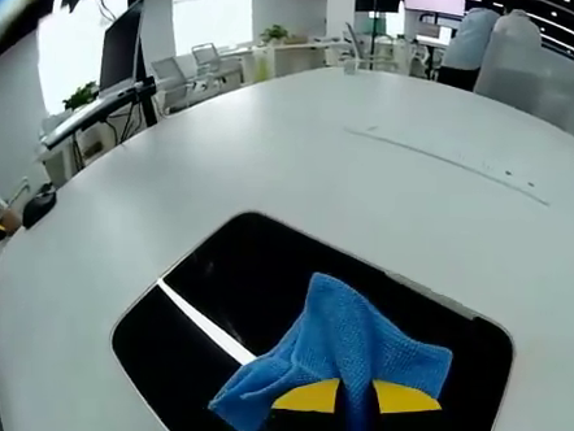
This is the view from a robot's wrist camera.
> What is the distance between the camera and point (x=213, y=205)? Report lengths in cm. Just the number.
26.7
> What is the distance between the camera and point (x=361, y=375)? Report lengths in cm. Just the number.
9.8
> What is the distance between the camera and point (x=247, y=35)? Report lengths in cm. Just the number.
447.6
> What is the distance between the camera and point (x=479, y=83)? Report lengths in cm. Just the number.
70.6
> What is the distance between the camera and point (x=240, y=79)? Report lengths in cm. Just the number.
408.8
